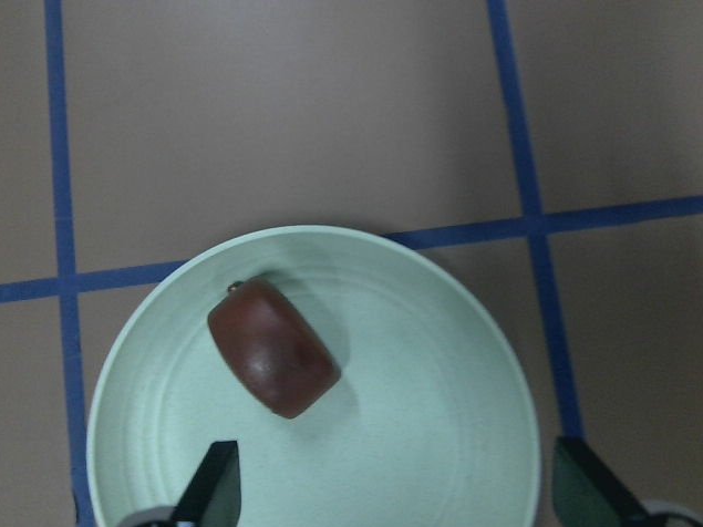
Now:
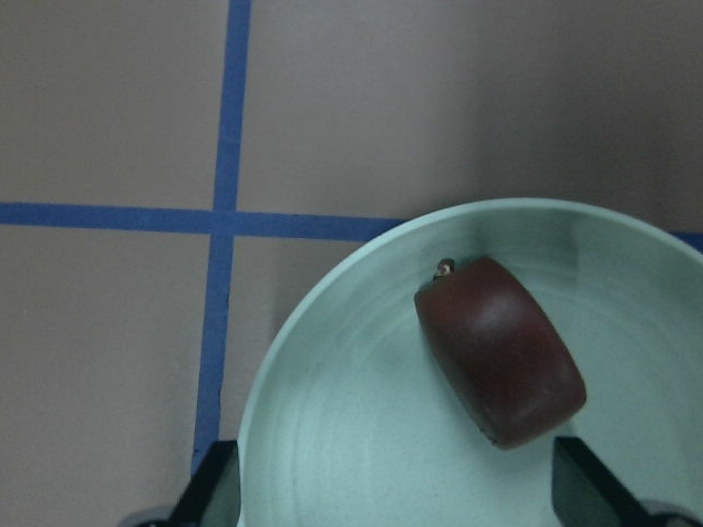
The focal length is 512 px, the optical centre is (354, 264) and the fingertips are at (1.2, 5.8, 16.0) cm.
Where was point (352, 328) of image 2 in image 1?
[174, 348]
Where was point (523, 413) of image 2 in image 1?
[281, 393]
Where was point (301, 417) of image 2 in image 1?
[146, 426]
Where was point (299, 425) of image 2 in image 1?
[145, 432]
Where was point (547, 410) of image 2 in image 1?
[304, 385]
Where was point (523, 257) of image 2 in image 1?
[295, 270]
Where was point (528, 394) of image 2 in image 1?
[286, 378]
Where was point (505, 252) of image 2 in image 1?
[281, 268]
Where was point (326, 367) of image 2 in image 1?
[159, 382]
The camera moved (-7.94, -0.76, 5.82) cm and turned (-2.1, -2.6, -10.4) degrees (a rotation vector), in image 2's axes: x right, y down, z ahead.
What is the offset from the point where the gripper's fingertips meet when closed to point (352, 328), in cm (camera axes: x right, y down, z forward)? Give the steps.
Match in image 1: (174, 348)
Lens distortion: small
Corrected for the turn = (174, 348) rotated by (2.1, 2.6, 10.4) degrees = (190, 297)
Shift in x = 190 - 352 = -162 px
Pixels from centre = 190 - 354 = -164 px
Depth = (focal length × move right - pixels from centre × move ahead) / shift = (512 × (-7.94) - (-164) × 5.82) / (-162) = (-4065.28 - (-954.48)) / (-162) = -3110.8 / (-162) = 19.2 cm
Right of the camera = (x - centre x) × depth / focal length = (352 - 354) × 19.2 / 512 = -0.1 cm
Down from the camera = (y - centre y) × depth / focal length = (328 - 264) × 19.2 / 512 = 2.4 cm
From the fingertips = (right, down, depth) - fingertips = (-0.1, 2.4, 19.2) - (1.2, 5.8, 16.0) = (-1.3, -3.4, 3.2) cm
Between the fingers? no
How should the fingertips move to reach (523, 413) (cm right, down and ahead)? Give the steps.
Match in image 1: (281, 393)
Lens distortion: small
Corrected for the turn = (281, 393) rotated by (2.1, 2.6, 10.4) degrees = (285, 360)
Shift in x = 285 - 523 = -238 px
Pixels from centre = 285 - 354 = -69 px
Depth = (focal length × move right - pixels from centre × move ahead) / shift = (512 × (-7.94) - (-69) × 5.82) / (-238) = (-4065.28 - (-401.58)) / (-238) = -3663.7 / (-238) = 15.4 cm
Right of the camera = (x - centre x) × depth / focal length = (523 - 354) × 15.4 / 512 = 5.1 cm
Down from the camera = (y - centre y) × depth / focal length = (413 - 264) × 15.4 / 512 = 4.5 cm
From the fingertips = (right, down, depth) - fingertips = (5.1, 4.5, 15.4) - (1.2, 5.8, 16.0) = (3.9, -1.3, -0.6) cm
Between the fingers? maybe
